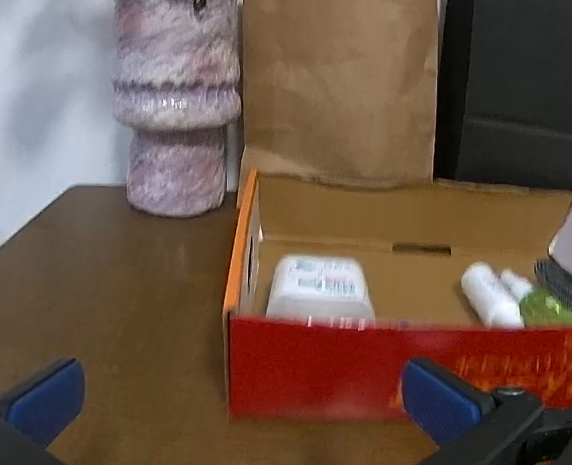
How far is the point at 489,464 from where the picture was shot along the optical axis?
72mm

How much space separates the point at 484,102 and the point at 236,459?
39.0 cm

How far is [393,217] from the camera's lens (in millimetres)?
459

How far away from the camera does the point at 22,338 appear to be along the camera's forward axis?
1.010ft

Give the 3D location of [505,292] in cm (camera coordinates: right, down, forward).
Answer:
(16.7, 4.5, 35.2)

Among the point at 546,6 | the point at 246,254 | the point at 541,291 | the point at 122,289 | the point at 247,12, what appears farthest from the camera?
the point at 247,12

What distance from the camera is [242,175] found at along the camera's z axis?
54.1cm

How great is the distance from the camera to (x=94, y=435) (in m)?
0.240

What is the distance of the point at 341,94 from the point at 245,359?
0.336m

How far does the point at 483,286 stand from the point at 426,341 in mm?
153

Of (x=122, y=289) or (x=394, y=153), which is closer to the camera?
(x=122, y=289)

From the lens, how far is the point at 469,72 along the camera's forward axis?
0.440 m

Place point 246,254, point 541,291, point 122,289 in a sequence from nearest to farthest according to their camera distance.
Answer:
point 246,254 → point 541,291 → point 122,289

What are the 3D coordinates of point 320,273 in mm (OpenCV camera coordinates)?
(23, 27, 330)

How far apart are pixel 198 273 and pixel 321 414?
0.188 m

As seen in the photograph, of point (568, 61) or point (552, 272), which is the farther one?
point (568, 61)

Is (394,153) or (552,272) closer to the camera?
(552,272)

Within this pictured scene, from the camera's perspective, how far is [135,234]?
470 mm

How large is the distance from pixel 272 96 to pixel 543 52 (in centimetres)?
28.8

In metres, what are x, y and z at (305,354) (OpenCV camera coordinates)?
(0.010, 0.060, 0.240)

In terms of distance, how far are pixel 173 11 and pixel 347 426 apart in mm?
370

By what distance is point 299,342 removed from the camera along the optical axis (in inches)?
9.30

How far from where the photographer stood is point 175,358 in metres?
0.307
